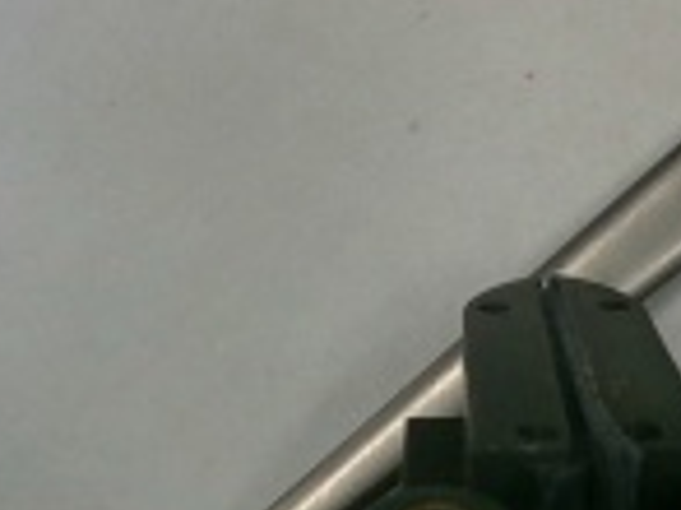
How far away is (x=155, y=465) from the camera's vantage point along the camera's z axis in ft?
0.374

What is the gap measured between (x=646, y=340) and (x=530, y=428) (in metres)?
0.016

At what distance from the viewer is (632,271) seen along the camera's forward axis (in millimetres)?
112

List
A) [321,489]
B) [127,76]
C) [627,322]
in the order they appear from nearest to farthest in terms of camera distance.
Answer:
[627,322], [321,489], [127,76]

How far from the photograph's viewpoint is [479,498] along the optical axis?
0.069m

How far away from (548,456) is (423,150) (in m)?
0.057

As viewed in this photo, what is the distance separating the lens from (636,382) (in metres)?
0.078

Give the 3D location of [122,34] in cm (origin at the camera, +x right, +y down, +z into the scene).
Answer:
(-2.7, -2.8, 13.3)

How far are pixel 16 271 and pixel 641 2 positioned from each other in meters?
0.083

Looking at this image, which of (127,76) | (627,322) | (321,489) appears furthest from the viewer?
(127,76)

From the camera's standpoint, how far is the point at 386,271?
117mm

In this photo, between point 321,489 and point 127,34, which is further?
point 127,34

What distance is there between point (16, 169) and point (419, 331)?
54 millimetres

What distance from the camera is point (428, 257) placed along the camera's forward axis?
11.7cm

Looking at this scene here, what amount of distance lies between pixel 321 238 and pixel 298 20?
3.0 centimetres

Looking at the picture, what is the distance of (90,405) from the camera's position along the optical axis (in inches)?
4.63

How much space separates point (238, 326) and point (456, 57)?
0.042 m

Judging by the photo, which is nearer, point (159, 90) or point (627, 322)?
point (627, 322)

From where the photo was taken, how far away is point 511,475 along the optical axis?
7.3cm

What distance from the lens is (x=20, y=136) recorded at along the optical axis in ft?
0.428

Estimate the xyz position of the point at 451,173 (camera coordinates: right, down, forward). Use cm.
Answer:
(1.4, -1.0, 12.0)

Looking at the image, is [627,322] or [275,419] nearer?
[627,322]

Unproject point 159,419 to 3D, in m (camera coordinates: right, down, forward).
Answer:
(-0.020, 0.019, 0.116)
